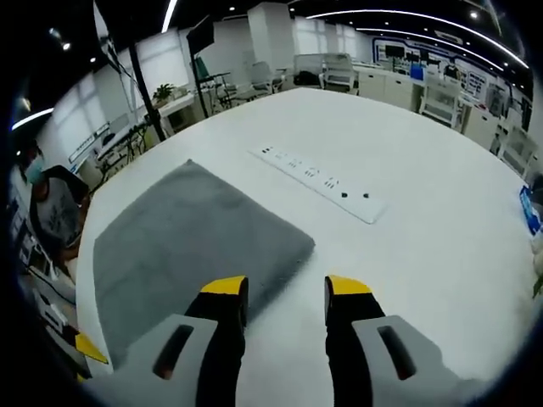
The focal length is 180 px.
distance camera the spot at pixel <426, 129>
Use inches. 15.9 in
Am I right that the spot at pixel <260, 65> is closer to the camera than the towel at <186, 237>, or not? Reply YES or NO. NO
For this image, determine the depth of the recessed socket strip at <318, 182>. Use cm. 29.1 cm
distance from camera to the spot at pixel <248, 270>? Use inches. 7.6 in
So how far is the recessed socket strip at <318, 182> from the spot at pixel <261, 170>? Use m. 0.113 m
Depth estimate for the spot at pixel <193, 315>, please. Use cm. 6.1 cm
